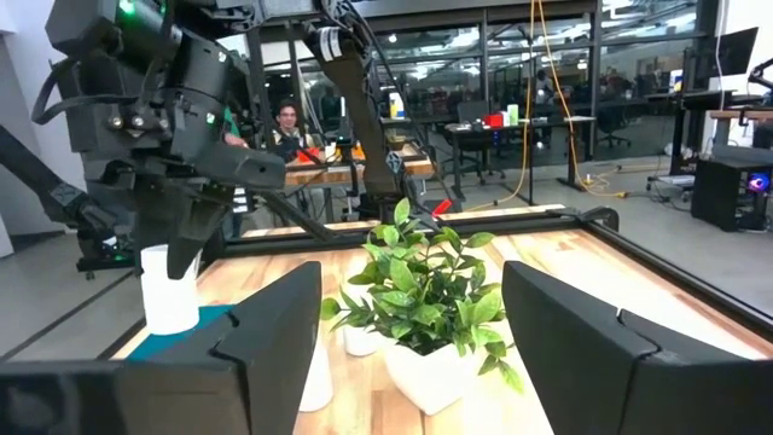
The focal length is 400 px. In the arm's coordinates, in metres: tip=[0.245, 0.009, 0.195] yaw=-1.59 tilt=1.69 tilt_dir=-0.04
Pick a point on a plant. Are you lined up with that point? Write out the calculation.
Plant: pixel (422, 296)
Going straight down, the gripper lands: below the image
Error right in the image: about 0.009 m
Error up in the image: about 0.180 m
Image right, in the arm's axes = (cos(yaw), sin(yaw)) = (cos(-1.59), sin(-1.59)) = (-0.019, -1.000)
Image up, in the arm's axes = (-sin(yaw), cos(yaw)) = (1.000, -0.019)
Move = error right * image right + error up * image up = 0.009 * (-0.019, -1.000) + 0.180 * (1.000, -0.019) = (0.180, -0.012) m
New position = tip + move = (0.245, 0.009) + (0.180, -0.012) = (0.425, -0.003) m
Length of the move = sqrt(0.180^2 + (-0.012)^2) = 0.180 m
Lined up (within 0.02 m)? 0.180 >= 0.02, so no
